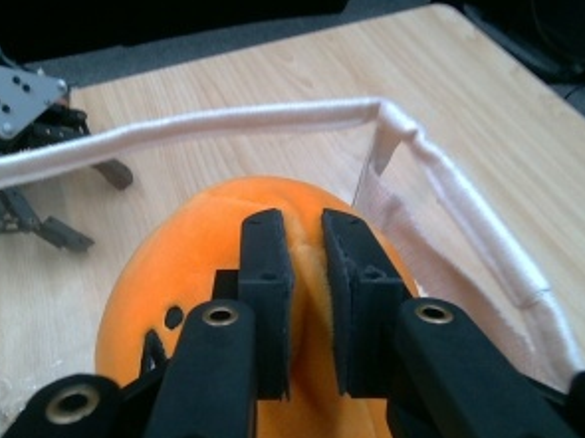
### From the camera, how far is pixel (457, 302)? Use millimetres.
170 mm

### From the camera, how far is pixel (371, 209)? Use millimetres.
175 mm

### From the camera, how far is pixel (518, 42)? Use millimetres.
1584 mm

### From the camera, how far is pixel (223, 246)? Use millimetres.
118 mm

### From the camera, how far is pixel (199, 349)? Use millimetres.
61 mm

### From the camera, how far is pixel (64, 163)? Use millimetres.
135 mm

